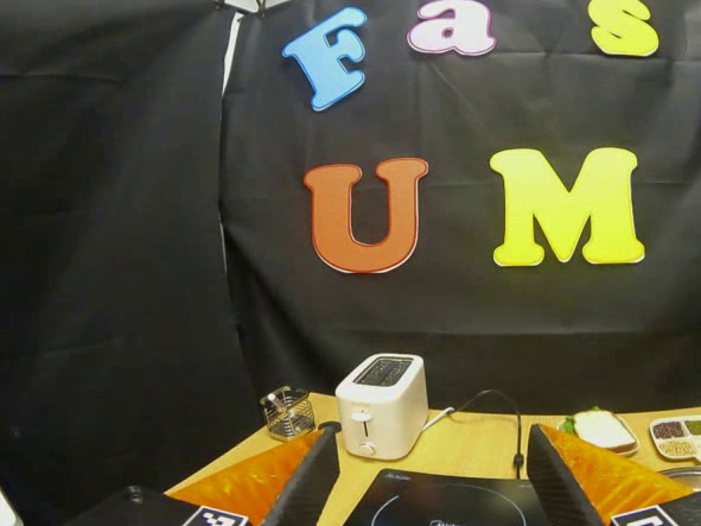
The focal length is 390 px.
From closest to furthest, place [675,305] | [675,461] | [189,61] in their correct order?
[675,461]
[675,305]
[189,61]

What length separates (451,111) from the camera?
2.600 ft

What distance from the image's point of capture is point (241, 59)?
3.217ft

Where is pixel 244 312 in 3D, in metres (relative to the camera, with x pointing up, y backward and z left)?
(-0.149, -1.003, 0.293)

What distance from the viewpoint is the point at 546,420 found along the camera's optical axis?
24.07 inches

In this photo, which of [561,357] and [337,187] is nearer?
[561,357]

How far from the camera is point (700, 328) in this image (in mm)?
552

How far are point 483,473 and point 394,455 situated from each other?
154 mm

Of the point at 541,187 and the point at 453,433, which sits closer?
the point at 453,433

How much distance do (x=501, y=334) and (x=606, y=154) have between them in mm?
516

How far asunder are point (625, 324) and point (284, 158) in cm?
92.5

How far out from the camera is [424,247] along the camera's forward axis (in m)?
0.822

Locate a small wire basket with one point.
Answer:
(288,412)

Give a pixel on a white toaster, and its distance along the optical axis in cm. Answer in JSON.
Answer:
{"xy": [383, 406], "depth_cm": 56.0}

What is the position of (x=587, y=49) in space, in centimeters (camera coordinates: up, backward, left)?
(60.9, -64.8, -53.0)

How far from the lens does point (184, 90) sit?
0.874 m

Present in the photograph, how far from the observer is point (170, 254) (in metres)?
0.879

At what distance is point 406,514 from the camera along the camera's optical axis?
14.94 inches

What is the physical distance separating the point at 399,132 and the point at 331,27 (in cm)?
45.1
